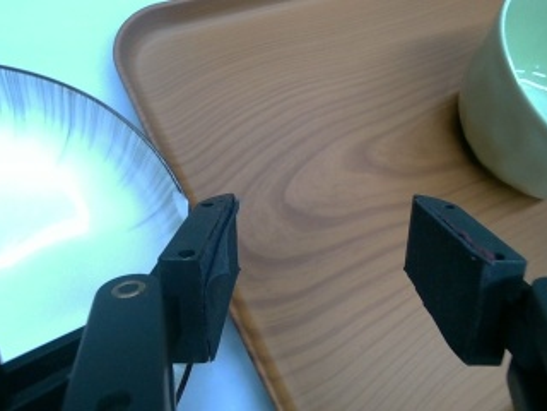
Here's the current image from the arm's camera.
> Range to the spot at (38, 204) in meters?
0.159 meters
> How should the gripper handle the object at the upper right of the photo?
It should grasp the rim gently, with one finger inside and one outside, and keep the object level.
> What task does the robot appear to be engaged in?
The robot appears to be handling or arranging tableware on and around a tray.
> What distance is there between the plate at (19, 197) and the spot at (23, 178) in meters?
0.008 meters
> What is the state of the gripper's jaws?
They are open.
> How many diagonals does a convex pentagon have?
A convex pentagon has five diagonals.
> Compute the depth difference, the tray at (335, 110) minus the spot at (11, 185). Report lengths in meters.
0.050 meters
